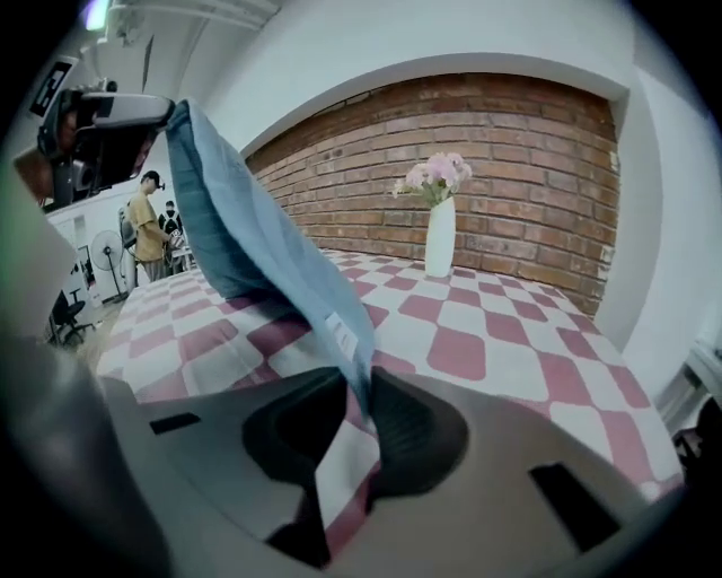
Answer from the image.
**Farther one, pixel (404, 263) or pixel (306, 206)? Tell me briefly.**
Pixel (306, 206), by depth.

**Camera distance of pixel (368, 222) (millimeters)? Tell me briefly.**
674mm or so.

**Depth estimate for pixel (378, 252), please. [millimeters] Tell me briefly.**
Close to 689mm.

